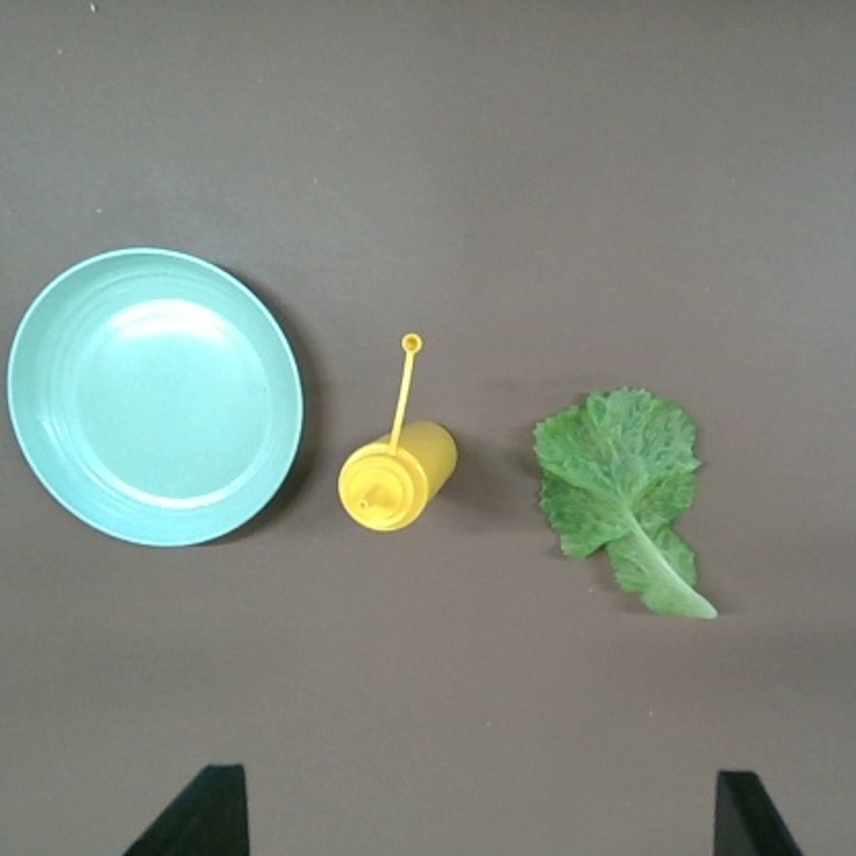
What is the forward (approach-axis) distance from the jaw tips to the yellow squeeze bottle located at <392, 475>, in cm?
roughly 25.4 centimeters
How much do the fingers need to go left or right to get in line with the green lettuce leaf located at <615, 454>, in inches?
right by 2.5 inches
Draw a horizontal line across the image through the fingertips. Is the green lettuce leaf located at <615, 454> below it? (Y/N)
N
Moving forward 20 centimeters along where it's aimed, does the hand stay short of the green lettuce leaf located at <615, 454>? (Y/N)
Y
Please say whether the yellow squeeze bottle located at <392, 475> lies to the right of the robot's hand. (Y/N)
N
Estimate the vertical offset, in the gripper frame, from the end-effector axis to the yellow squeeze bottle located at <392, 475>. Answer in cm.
up by 4.3 centimeters
